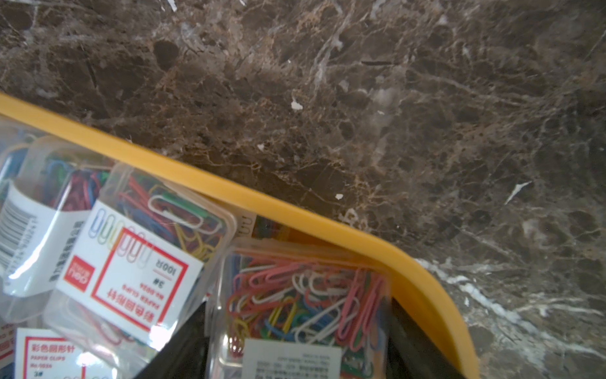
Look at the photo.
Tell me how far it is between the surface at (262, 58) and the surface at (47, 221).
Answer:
~123 millimeters
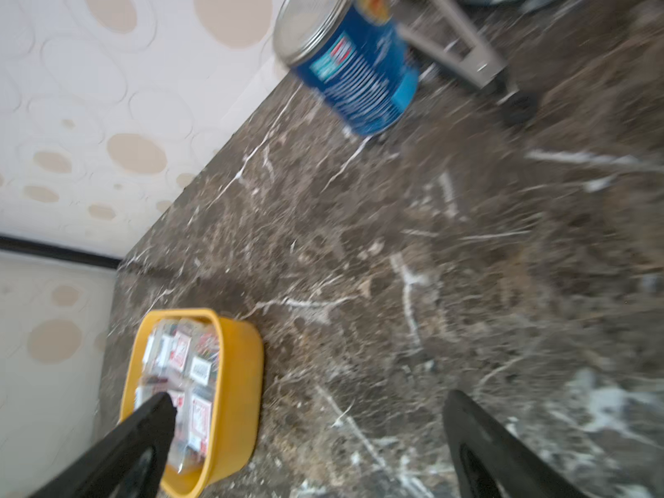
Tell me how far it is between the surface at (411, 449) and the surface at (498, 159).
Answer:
~202 millimeters
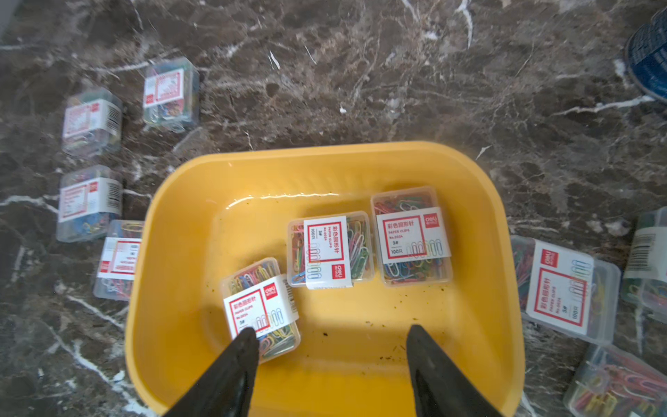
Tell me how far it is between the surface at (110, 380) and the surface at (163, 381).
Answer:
~122 millimeters
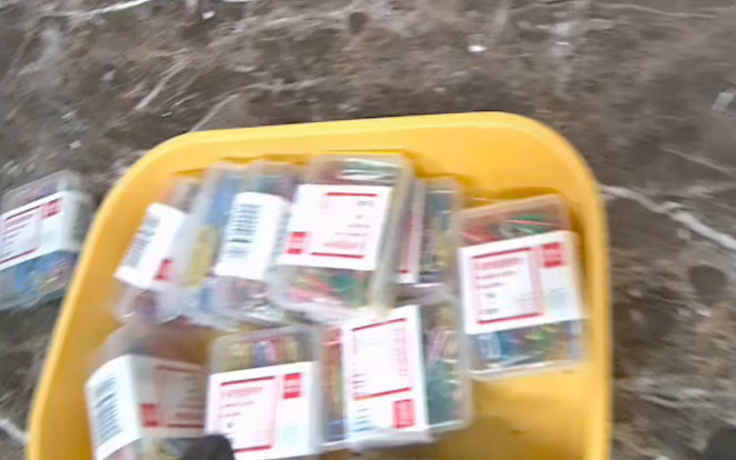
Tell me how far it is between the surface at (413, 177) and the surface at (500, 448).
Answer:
~117 millimeters
